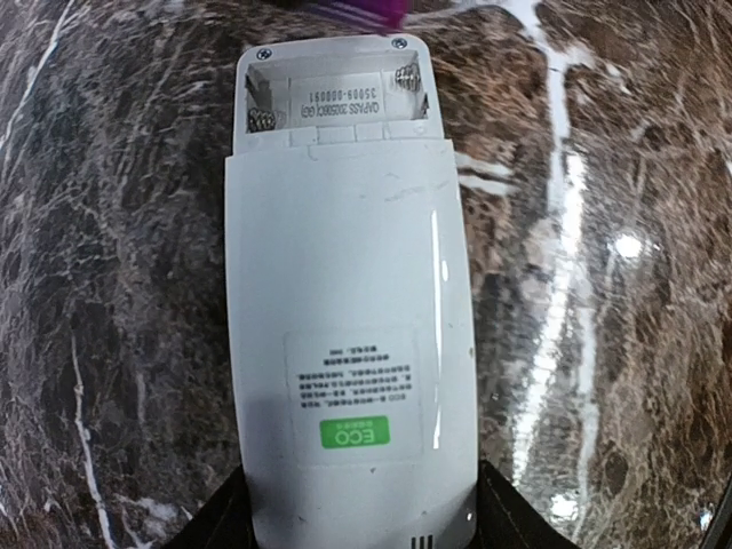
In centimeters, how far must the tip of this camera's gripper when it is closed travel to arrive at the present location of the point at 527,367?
5.2

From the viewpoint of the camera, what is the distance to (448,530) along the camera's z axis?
77 mm

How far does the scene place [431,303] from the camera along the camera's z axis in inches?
3.20

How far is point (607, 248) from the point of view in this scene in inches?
3.69

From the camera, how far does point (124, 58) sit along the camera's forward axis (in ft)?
0.406

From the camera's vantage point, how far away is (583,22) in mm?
98

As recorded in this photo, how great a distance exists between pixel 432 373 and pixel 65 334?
13.0 cm

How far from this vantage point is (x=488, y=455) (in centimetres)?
9.5

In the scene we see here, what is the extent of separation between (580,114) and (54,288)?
192 millimetres

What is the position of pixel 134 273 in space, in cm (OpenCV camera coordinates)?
(-7.2, -0.1, 11.4)

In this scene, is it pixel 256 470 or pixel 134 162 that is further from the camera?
pixel 134 162

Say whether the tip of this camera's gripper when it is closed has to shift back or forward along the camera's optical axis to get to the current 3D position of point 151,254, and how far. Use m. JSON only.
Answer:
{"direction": "forward", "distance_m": 0.021}

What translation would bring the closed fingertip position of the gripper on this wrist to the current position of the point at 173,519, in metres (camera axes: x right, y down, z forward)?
(-0.065, 0.030, 0.015)

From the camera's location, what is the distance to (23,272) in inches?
4.89

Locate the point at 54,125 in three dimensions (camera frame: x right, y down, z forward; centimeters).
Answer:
(-13.2, -6.6, 12.8)

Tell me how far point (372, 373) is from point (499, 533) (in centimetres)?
4.8

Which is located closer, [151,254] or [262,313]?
[262,313]

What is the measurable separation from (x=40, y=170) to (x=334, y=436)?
0.526 feet

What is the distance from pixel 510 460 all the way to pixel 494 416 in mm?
14

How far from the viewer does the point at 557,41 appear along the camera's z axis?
0.326ft

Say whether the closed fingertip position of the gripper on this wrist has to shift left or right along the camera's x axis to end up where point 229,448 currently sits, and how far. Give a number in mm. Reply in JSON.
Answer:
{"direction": "left", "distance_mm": 40}

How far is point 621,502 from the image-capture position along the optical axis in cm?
8.7

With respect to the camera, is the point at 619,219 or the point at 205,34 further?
the point at 205,34

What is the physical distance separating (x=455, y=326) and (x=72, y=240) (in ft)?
0.443

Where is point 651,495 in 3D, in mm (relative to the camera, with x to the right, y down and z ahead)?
(93, 69, 85)
